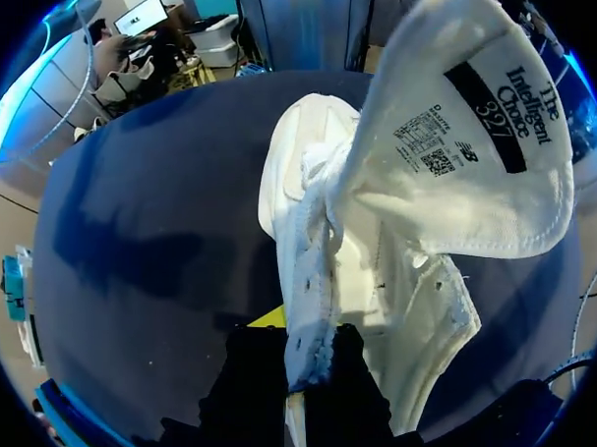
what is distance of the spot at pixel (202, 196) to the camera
~19.8 cm
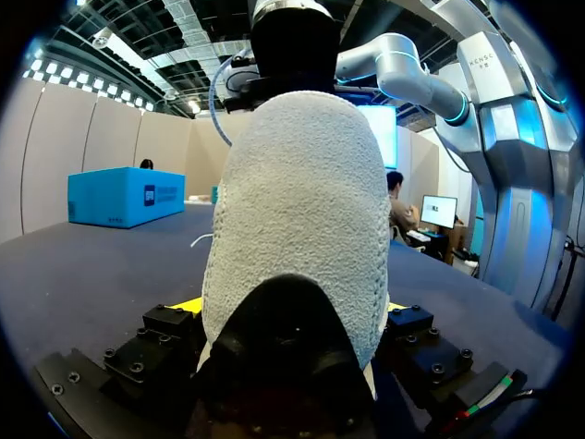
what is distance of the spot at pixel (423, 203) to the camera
~222.4 cm
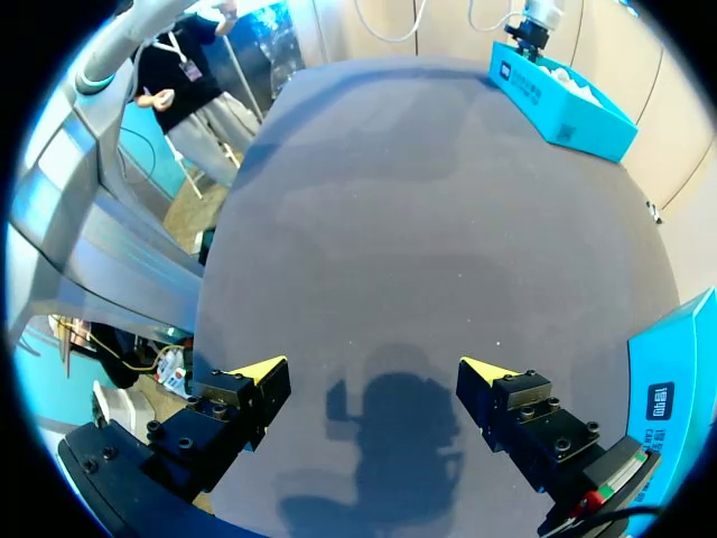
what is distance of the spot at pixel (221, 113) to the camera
~74.3 cm
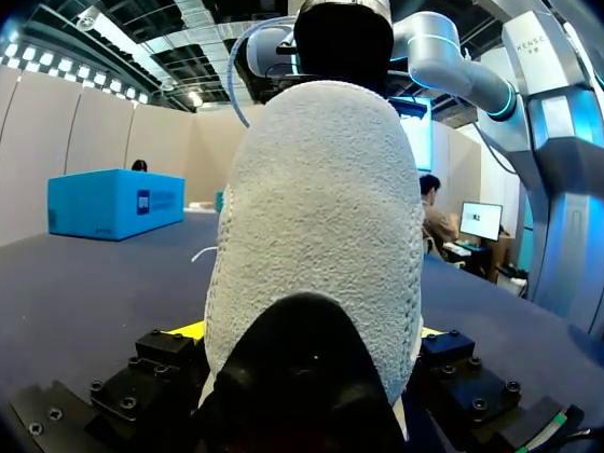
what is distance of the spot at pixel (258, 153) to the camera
~6.3 cm
